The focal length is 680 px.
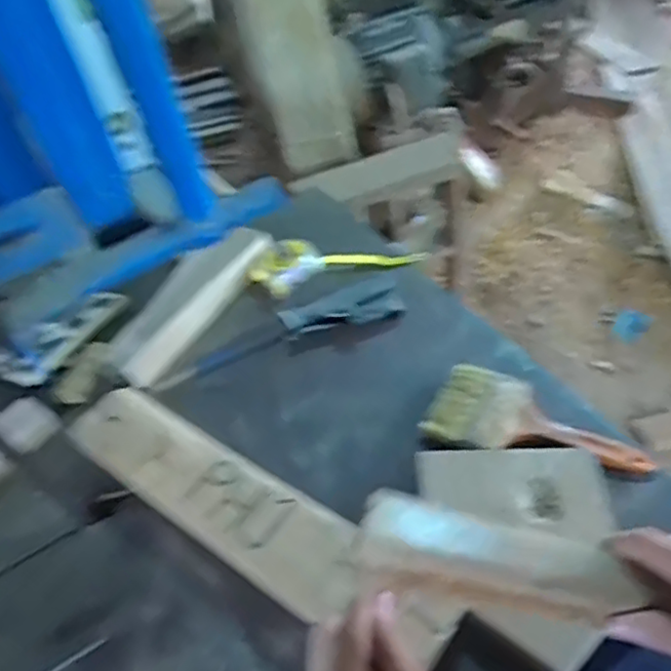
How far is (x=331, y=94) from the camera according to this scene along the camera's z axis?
1389 millimetres

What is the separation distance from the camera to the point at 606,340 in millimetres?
1682

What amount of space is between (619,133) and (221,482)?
2.059 metres

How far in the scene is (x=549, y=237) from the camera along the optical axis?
6.617 ft

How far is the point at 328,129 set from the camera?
1.431m

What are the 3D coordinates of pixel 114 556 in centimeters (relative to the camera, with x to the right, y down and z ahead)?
(-19.2, 19.2, 59.2)

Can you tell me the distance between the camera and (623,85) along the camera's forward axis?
228.9cm

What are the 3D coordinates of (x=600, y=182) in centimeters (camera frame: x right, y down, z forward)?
(79.3, -45.8, 203.5)

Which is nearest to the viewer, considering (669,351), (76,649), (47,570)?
(76,649)

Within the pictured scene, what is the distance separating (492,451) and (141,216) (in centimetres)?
34.6

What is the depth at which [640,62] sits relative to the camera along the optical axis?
2119mm

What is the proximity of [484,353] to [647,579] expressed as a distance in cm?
30.7

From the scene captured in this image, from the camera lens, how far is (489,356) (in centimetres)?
67.5

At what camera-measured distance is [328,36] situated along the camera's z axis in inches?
52.71

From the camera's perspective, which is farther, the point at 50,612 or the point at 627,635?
the point at 50,612

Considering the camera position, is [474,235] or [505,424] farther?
[474,235]

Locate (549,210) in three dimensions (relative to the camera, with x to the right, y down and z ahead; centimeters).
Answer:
(65.1, -37.9, 207.3)

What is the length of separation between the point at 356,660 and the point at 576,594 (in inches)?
5.80

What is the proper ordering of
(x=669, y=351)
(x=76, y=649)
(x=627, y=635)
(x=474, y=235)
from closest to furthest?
(x=627, y=635) < (x=76, y=649) < (x=669, y=351) < (x=474, y=235)

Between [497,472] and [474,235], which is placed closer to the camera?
[497,472]

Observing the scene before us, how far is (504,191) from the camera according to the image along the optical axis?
2076 millimetres

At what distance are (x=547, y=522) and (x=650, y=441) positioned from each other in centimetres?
106.4

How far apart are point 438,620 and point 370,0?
1.724m
